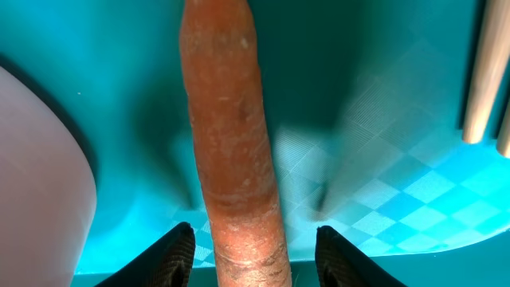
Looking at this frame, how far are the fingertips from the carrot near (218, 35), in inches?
2.8
